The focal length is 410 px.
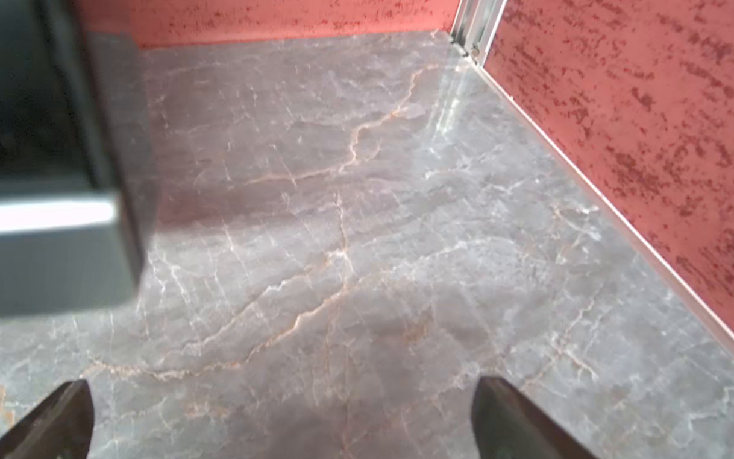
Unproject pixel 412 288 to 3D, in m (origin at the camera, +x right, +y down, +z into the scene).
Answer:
(0.022, 0.028, 0.238)

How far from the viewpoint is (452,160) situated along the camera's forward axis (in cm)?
30.9

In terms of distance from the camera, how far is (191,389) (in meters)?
0.18

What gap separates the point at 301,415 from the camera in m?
0.19

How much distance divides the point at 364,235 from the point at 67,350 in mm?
168

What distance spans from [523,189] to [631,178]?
11.8cm

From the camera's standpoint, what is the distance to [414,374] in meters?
0.21

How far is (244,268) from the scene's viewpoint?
0.22 meters

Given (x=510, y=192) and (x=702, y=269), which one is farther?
(x=702, y=269)

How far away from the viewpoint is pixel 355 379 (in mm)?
202

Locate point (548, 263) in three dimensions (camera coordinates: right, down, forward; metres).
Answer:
(0.100, 0.016, 0.267)

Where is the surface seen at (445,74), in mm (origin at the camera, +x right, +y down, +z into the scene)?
(68, -133, 379)

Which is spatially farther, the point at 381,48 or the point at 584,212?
the point at 381,48

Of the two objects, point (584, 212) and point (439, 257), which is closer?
point (439, 257)

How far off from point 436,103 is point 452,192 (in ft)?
0.32

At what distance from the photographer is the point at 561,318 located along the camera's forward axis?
0.25m

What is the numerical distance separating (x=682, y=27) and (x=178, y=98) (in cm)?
36.1

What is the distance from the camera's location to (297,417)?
187 millimetres

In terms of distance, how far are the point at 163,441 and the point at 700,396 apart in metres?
0.24

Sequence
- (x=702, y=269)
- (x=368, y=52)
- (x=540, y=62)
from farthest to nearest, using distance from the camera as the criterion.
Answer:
1. (x=540, y=62)
2. (x=368, y=52)
3. (x=702, y=269)

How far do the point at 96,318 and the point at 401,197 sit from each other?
0.630 feet

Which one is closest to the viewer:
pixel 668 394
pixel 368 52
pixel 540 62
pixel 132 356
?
pixel 132 356

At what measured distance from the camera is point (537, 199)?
0.30 meters
